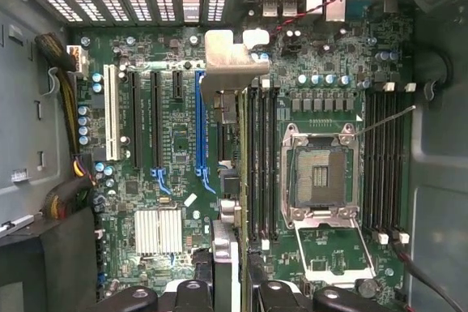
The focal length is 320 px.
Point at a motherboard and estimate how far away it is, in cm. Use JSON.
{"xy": [166, 158], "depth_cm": 30.3}
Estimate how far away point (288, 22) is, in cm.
26.9
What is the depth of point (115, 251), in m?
0.307
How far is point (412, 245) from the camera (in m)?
0.311
